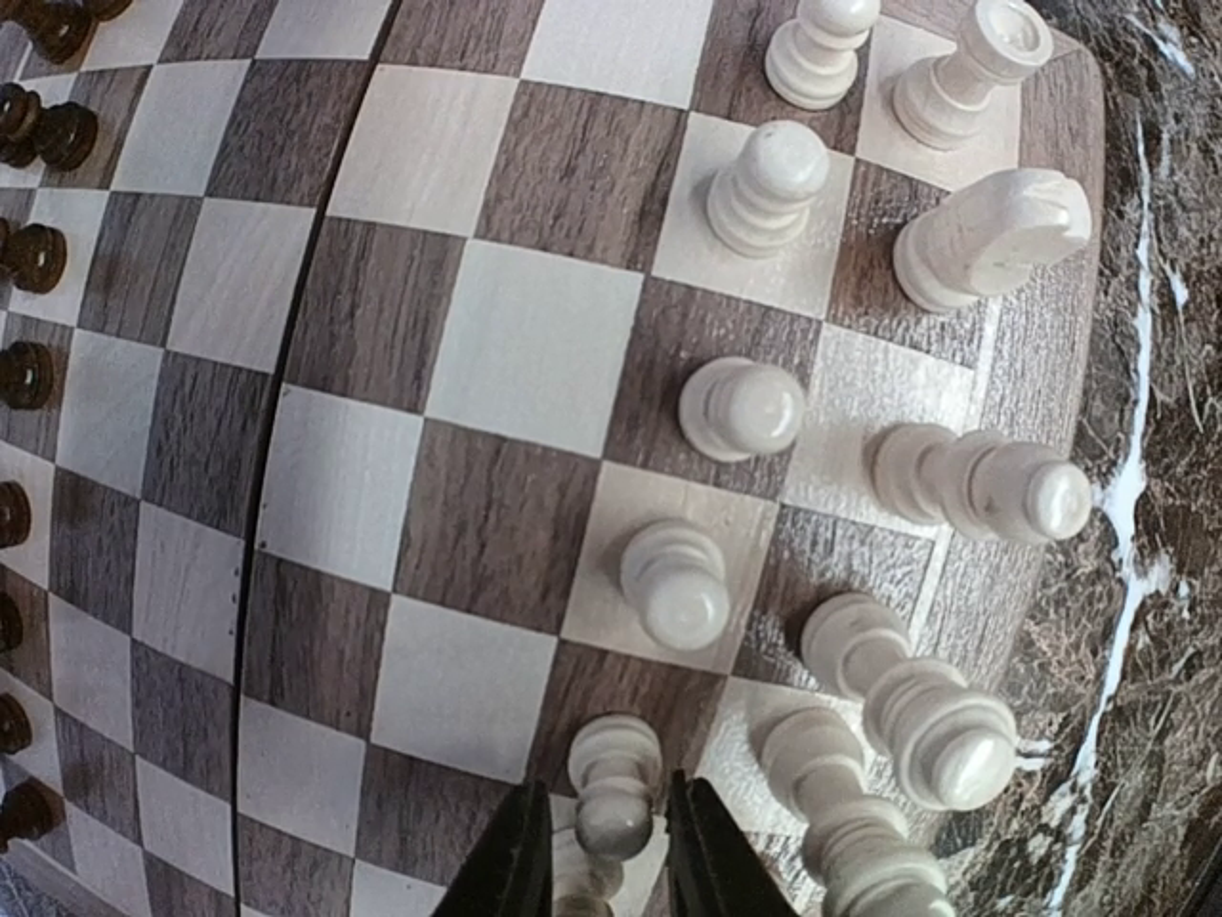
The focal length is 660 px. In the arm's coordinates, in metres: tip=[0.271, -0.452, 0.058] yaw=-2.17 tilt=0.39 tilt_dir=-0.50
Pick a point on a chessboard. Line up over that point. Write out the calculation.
Chessboard: at (384, 314)
Going straight down, the gripper lands at: (609, 808)
Offset right in the picture: about -0.037 m
Offset up in the picture: about 0.079 m
Picture right, in the arm's axes = (cos(yaw), sin(yaw)) = (cos(-2.17), sin(-2.17)) = (-0.564, -0.826)
Picture up, in the arm's axes = (-sin(yaw), cos(yaw)) = (0.826, -0.564)
Move = offset right * picture right + offset up * picture up = -0.037 * (-0.564, -0.826) + 0.079 * (0.826, -0.564) = (0.086, -0.014) m
Target = tip + move = (0.271, -0.452) + (0.086, -0.014) = (0.357, -0.466) m
Length of the move = sqrt(0.086^2 + (-0.014)^2) = 0.087 m
Lined up before moving (within 0.02 m)? 0.087 >= 0.02, so no
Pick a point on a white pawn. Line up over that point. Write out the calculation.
White pawn: at (760, 195)
Going straight down, the gripper lands at: (609, 808)
Offset right in the picture: about 0.022 m
Offset up in the picture: about 0.089 m
Picture right, in the arm's axes = (cos(yaw), sin(yaw)) = (cos(-2.17), sin(-2.17)) = (-0.564, -0.826)
Picture up, in the arm's axes = (-sin(yaw), cos(yaw)) = (0.826, -0.564)
Move = offset right * picture right + offset up * picture up = 0.022 * (-0.564, -0.826) + 0.089 * (0.826, -0.564) = (0.061, -0.068) m
Target = tip + move = (0.271, -0.452) + (0.061, -0.068) = (0.332, -0.520) m
Length of the move = sqrt(0.061^2 + (-0.068)^2) = 0.091 m
Lined up before moving (within 0.02 m)? 0.091 >= 0.02, so no
